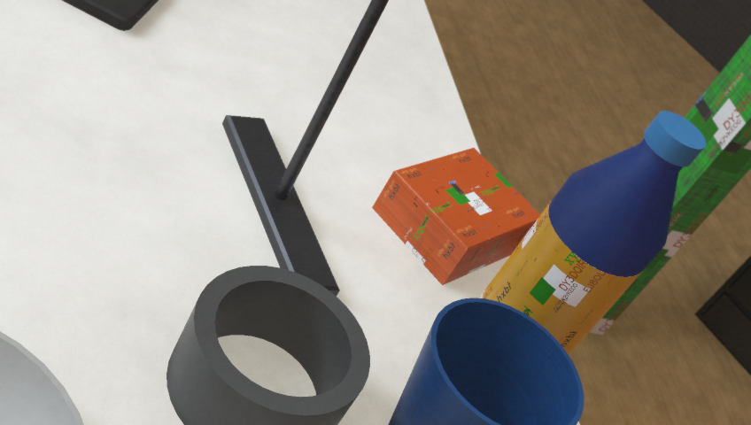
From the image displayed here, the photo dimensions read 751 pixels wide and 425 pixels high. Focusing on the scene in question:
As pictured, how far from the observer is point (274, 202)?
2.134ft

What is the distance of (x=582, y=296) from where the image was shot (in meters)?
0.567

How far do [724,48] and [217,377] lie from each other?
11.119ft

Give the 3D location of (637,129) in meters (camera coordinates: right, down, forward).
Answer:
(0.775, -0.245, 2.952)

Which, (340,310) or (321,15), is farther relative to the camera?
(321,15)

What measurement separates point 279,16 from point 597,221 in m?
0.403

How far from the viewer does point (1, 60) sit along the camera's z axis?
0.654 meters

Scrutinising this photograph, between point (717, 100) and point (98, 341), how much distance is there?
1.556 metres

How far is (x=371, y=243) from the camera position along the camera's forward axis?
682 millimetres

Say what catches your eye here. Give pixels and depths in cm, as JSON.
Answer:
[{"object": "bottle", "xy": [598, 233], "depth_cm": 54.2}]

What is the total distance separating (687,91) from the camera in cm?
331.8

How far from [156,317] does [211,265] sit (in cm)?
5.9

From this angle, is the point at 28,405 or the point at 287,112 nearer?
the point at 28,405

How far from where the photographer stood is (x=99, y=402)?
0.502m

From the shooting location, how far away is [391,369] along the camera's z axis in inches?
23.83

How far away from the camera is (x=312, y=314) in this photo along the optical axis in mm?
558

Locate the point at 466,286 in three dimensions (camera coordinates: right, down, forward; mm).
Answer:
(63, 51, 693)

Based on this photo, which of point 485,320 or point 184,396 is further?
point 485,320
